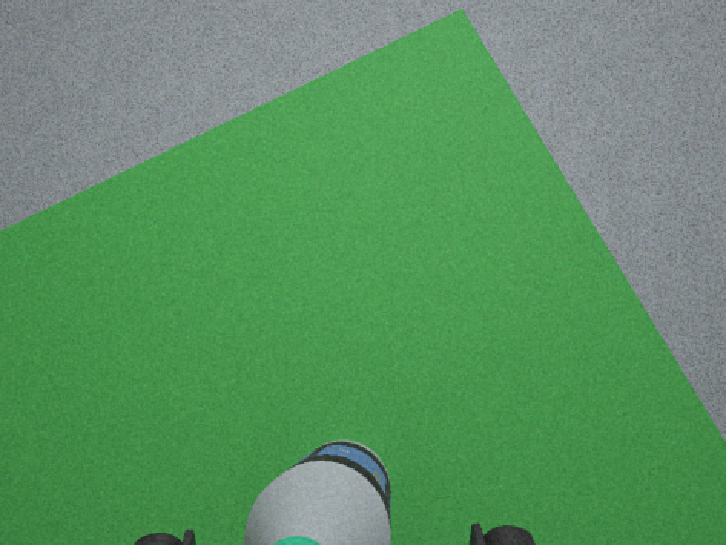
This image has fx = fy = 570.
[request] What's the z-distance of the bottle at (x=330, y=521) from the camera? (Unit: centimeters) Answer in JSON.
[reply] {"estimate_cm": 23.1}
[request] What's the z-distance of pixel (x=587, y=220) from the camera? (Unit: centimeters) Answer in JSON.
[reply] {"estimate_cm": 43.4}
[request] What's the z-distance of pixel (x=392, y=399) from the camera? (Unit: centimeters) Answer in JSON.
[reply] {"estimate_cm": 41.5}
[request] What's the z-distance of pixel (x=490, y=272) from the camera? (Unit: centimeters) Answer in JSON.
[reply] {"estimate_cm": 43.0}
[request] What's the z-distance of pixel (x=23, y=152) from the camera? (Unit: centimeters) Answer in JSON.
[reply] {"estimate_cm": 148.3}
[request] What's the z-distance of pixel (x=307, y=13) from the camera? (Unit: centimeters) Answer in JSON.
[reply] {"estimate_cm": 152.2}
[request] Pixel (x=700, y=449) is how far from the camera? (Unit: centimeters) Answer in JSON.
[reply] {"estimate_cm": 39.9}
